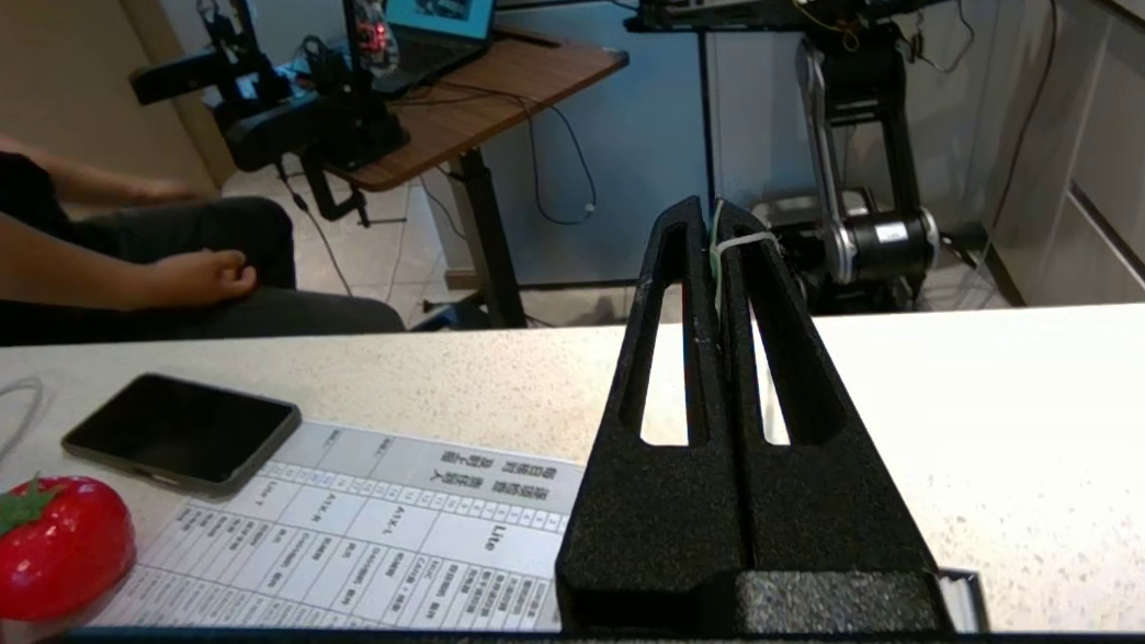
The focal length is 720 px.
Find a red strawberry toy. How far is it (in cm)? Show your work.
Location: (45, 542)
Edge pixels: (6, 493), (87, 606)
Size in the image = √((87 − 6)² + (606 − 493)²) = 139 px
True size ≈ 8.2 cm
Depth = focal length × true size ÷ size in the image = 720 × 8.2 ÷ 139 = 42.5 cm
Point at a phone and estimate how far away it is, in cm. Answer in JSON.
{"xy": [179, 431], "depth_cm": 52.1}
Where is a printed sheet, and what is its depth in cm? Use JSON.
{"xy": [371, 526], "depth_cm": 45.4}
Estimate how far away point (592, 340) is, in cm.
57.2
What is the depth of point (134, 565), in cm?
44.3
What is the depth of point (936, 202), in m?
1.808
